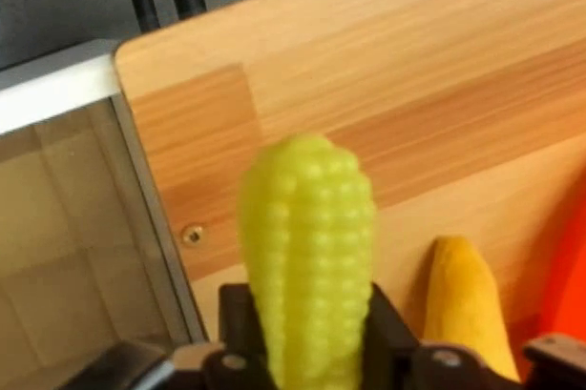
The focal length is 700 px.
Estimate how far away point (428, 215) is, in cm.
25.8
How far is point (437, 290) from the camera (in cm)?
24.6
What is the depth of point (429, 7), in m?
0.234
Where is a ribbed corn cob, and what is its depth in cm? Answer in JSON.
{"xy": [306, 189], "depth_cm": 14.2}
